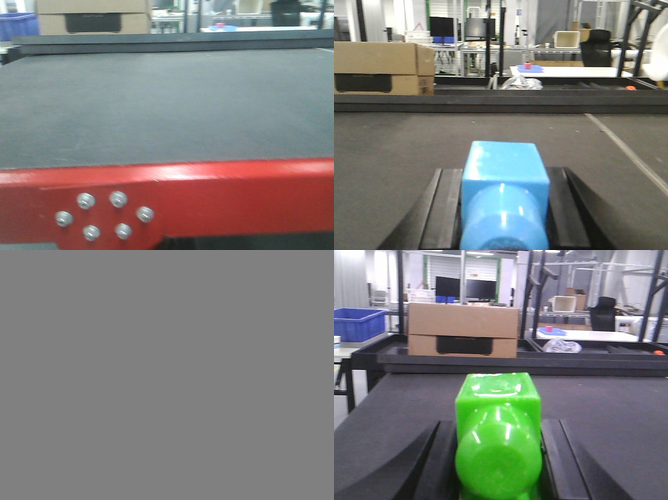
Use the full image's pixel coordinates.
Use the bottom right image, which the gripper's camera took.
Q1. Let me know the depth of the white table at pixel (x=595, y=335). Report lengths in inches. Answer in JSON.
A1. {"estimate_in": 102}

Q2. From the camera, how far is the black trough at pixel (x=604, y=356) in inches? Answer in JSON.
A2. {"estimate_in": 57}

Q3. Say whether the cardboard box at pixel (x=463, y=319) is located less than 65 inches from the camera that shot this. Answer in JSON.
A3. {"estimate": true}

Q4. How far into the scene is the shallow blue tray at pixel (x=553, y=331), counting from the camera in inches? Answer in JSON.
A4. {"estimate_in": 100}

Q5. Work out how far the blue bin at pixel (x=358, y=325) is from the camera's viewpoint. Report lengths in inches. Answer in JSON.
A5. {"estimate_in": 60}

